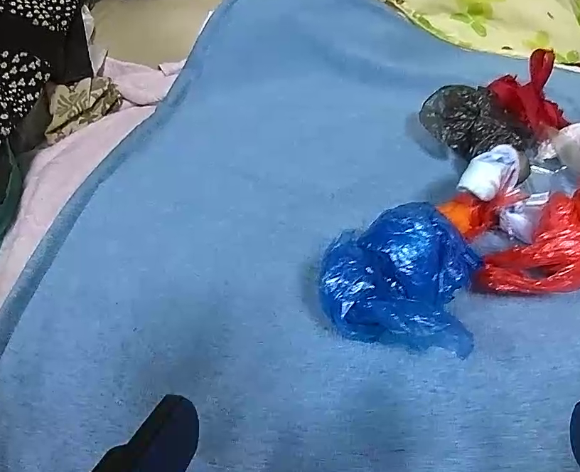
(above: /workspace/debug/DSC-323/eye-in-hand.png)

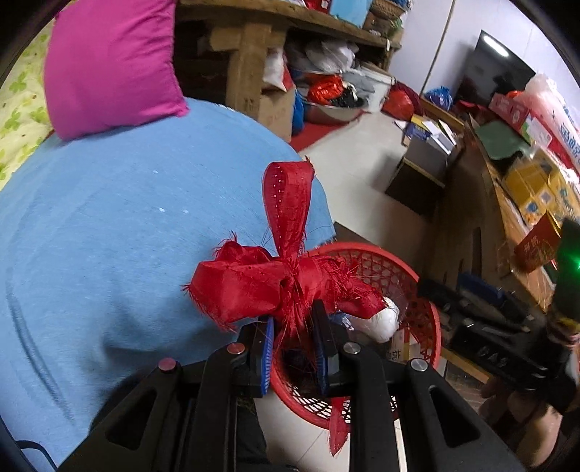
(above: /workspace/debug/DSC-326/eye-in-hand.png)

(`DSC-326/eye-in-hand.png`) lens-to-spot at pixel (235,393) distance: 6.3 centimeters
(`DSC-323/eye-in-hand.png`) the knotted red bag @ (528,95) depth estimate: 34.7 centimeters
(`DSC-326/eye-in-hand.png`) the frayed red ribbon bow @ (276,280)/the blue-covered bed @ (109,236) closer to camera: the frayed red ribbon bow
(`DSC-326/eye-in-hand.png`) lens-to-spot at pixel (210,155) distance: 25.7 centimeters
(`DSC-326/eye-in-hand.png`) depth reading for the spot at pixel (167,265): 17.8 centimeters
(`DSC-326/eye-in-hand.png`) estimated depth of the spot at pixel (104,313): 13.7 centimeters
